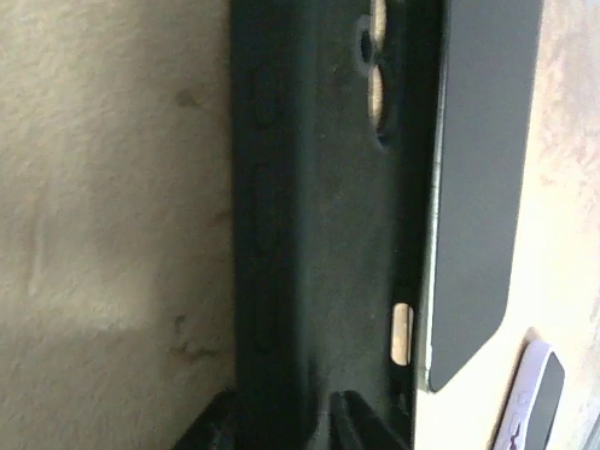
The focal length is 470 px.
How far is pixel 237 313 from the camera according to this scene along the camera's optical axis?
88mm

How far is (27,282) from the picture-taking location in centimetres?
6.2

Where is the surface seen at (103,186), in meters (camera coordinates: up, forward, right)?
(0.006, 0.068, -0.029)

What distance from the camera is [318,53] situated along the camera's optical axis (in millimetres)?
93

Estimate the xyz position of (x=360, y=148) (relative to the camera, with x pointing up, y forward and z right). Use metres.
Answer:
(0.018, 0.112, 0.014)

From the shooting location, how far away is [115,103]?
6.8 centimetres

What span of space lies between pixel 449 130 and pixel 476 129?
0.019 m

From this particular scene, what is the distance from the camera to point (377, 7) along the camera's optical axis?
0.111m

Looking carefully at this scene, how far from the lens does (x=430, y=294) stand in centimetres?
14.0

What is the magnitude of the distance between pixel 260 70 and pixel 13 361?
60mm

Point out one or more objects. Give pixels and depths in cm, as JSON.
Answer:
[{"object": "case", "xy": [315, 200], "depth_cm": 9.8}]

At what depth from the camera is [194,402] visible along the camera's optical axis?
8.7cm

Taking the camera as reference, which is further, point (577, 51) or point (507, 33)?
point (577, 51)

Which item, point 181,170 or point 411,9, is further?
point 411,9

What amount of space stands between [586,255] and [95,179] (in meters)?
0.375

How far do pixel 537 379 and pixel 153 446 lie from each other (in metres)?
0.230

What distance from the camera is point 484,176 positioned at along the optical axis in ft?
0.516

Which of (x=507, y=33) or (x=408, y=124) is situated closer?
(x=408, y=124)
